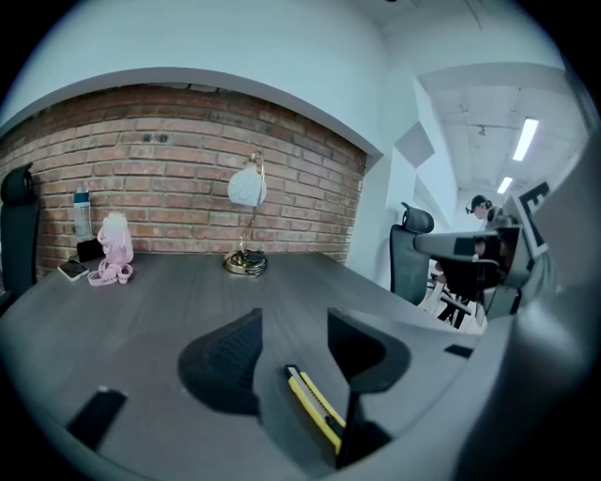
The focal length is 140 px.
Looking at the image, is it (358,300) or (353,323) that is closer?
(353,323)

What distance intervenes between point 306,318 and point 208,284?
0.28 meters

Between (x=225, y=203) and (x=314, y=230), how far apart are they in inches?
17.96

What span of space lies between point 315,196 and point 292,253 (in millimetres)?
315

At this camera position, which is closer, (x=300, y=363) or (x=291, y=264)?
(x=300, y=363)

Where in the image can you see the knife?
(315, 406)

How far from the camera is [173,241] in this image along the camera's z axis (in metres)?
0.45

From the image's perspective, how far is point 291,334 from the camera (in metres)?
0.24

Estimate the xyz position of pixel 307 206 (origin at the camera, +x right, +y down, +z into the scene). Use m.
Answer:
(0.045, -0.174, 0.704)

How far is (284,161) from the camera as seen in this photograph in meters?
0.58

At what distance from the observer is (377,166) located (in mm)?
756

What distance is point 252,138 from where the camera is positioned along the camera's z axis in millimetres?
490

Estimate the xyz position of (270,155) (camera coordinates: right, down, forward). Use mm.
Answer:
(-119, -365, 548)

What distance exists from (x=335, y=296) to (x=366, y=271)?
0.54m

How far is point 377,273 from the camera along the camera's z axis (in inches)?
33.84

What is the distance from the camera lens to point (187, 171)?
1.351 feet

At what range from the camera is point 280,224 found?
65.9 cm

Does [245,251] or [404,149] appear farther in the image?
[404,149]
